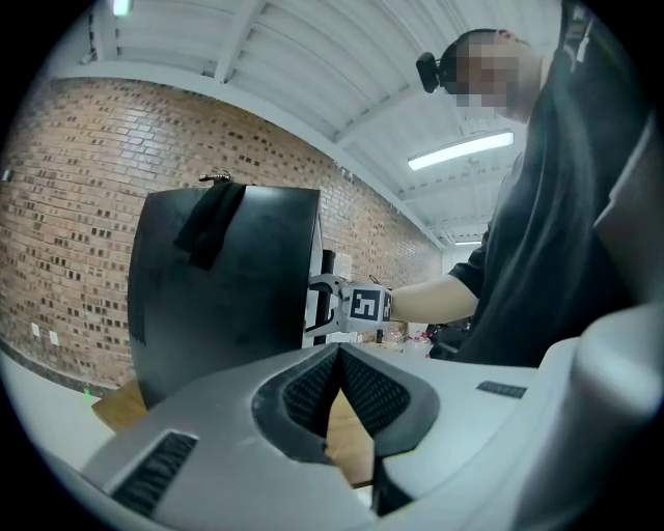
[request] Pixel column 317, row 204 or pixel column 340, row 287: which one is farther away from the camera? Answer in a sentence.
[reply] When pixel column 317, row 204 and pixel column 340, row 287 are compared by camera distance, the farther is pixel column 340, row 287.
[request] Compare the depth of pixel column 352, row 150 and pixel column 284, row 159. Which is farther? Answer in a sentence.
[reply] Depth comparison of pixel column 352, row 150 and pixel column 284, row 159: the farther is pixel column 352, row 150.
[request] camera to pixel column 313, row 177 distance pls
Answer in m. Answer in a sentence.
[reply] The estimated depth of pixel column 313, row 177 from the camera is 1.47 m.
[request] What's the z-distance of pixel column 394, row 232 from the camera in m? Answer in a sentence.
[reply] From where the picture was taken, pixel column 394, row 232 is about 2.51 m away.
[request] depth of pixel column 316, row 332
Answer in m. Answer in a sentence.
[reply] The range from the camera to pixel column 316, row 332 is 0.31 m.
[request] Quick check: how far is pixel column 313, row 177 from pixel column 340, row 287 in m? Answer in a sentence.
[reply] The distance from pixel column 313, row 177 to pixel column 340, row 287 is 1.49 m.
